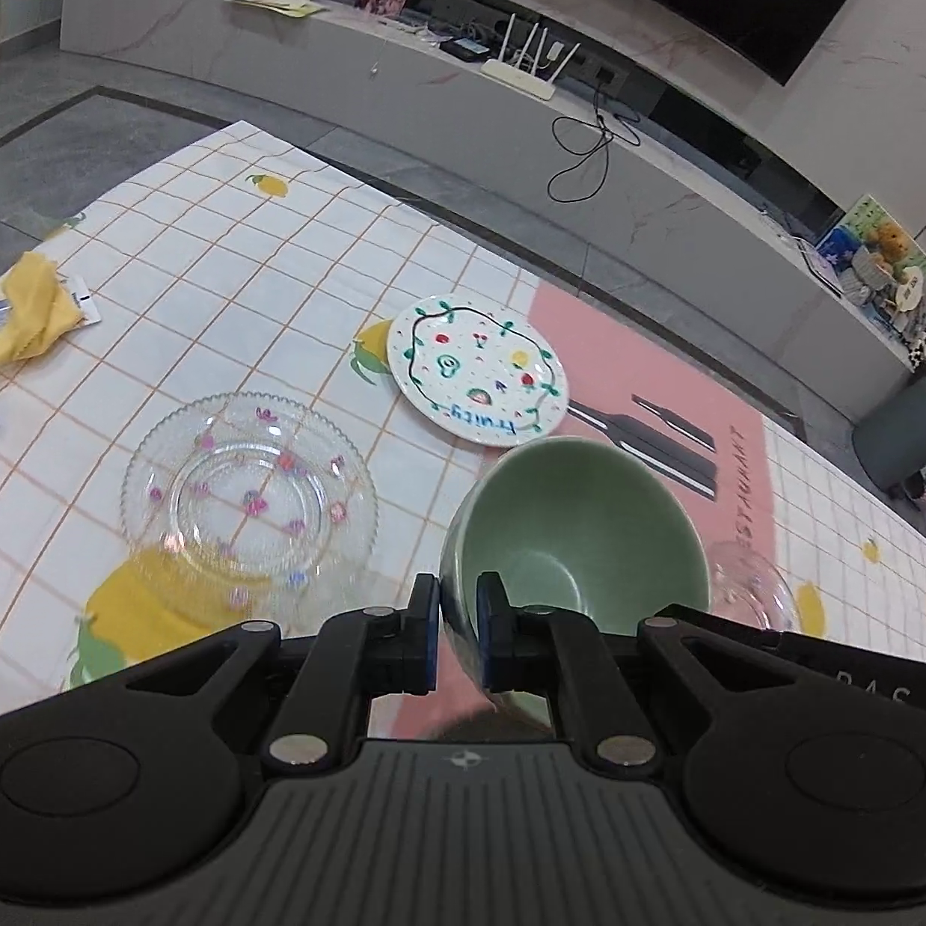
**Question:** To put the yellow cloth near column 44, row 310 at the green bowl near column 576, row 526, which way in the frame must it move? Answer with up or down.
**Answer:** down

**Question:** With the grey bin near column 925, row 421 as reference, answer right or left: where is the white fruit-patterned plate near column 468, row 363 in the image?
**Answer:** left

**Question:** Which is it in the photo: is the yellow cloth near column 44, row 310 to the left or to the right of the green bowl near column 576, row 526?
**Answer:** left

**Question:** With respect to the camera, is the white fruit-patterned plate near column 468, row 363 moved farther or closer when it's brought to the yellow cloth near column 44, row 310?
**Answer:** closer

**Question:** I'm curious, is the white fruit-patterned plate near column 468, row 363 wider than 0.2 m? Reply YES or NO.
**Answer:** NO

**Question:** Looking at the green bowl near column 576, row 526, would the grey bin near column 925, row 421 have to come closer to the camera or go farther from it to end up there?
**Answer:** closer

